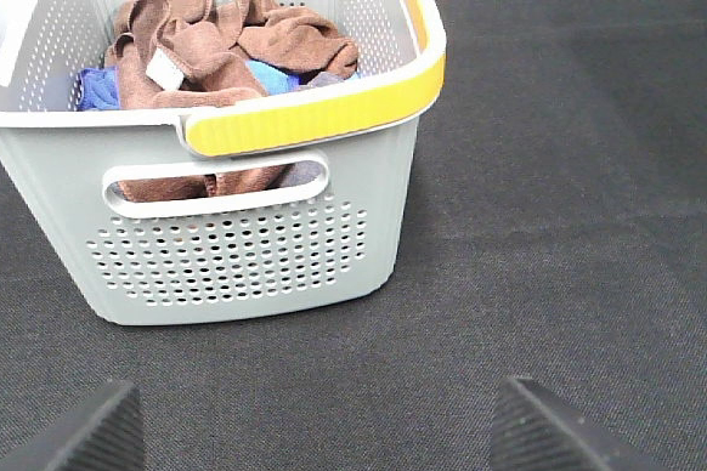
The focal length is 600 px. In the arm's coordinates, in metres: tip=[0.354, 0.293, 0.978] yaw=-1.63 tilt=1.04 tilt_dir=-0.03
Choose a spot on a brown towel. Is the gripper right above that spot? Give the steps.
Brown towel: pixel (203, 50)
Going straight down, the gripper lands: below the picture
Offset right in the picture ≈ -0.097 m
Offset up in the picture ≈ 0.405 m
Picture right, in the arm's axes = (cos(yaw), sin(yaw)) = (cos(-1.63), sin(-1.63)) = (-0.059, -0.998)
Picture up, in the arm's axes = (-sin(yaw), cos(yaw)) = (0.998, -0.059)
Move = offset right × picture right + offset up × picture up = -0.097 × (-0.059, -0.998) + 0.405 × (0.998, -0.059) = (0.410, 0.073) m
Goal = tip + move = (0.354, 0.293) + (0.410, 0.073) = (0.764, 0.366) m
Distance to move = √(0.410² + 0.073²) = 0.416 m
Lined up (within 0.02 m)? 0.416 ≥ 0.02, so no
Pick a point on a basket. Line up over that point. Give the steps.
Basket: pixel (235, 243)
Going straight down, the gripper lands: below the picture
Offset right in the picture ≈ -0.052 m
Offset up in the picture ≈ 0.190 m
Picture right, in the arm's axes = (cos(yaw), sin(yaw)) = (cos(-1.63), sin(-1.63)) = (-0.059, -0.998)
Picture up, in the arm's axes = (-sin(yaw), cos(yaw)) = (0.998, -0.059)
Move = offset right × picture right + offset up × picture up = -0.052 × (-0.059, -0.998) + 0.190 × (0.998, -0.059) = (0.193, 0.041) m
Goal = tip + move = (0.354, 0.293) + (0.193, 0.041) = (0.547, 0.334) m
Distance to move = √(0.193² + 0.041²) = 0.197 m
Lined up already (within 0.02 m)? 0.197 ≥ 0.02, so no
